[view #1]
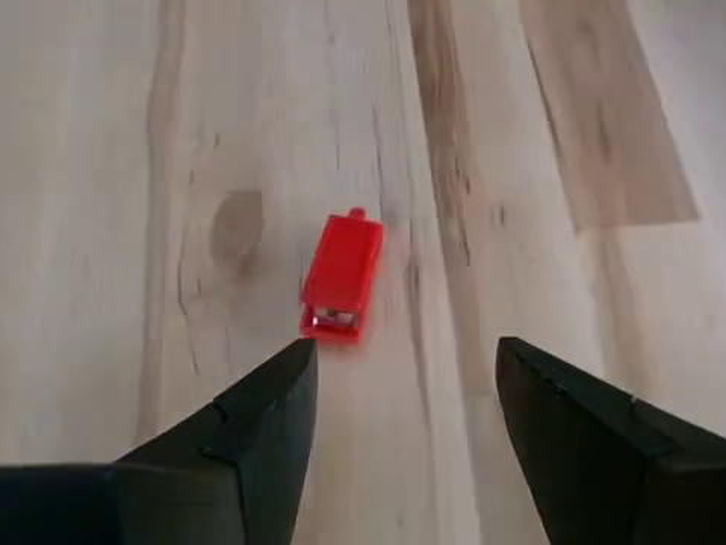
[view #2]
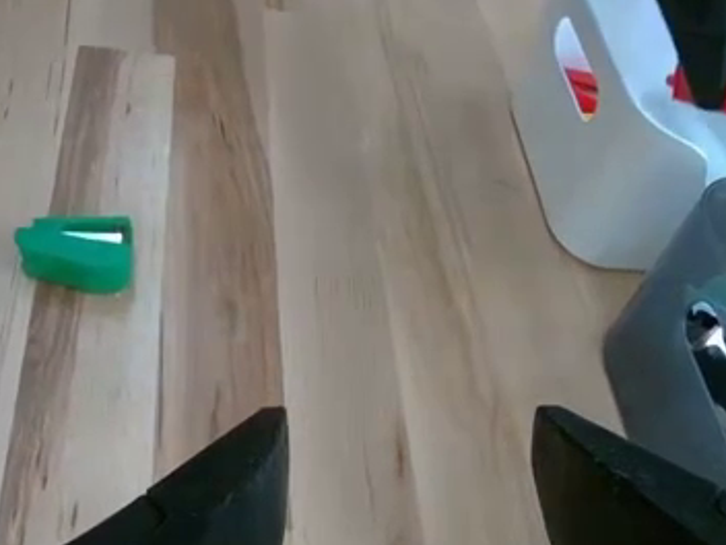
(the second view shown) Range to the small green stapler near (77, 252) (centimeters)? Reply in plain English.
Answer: Approximately 23.2 centimetres.
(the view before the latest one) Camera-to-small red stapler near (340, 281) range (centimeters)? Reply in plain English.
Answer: I'd say 13.0 centimetres.
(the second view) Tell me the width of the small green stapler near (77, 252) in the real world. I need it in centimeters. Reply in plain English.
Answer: My estimate is 2.6 centimetres.
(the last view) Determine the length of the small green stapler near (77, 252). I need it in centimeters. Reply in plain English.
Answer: Looks like 3.8 centimetres.
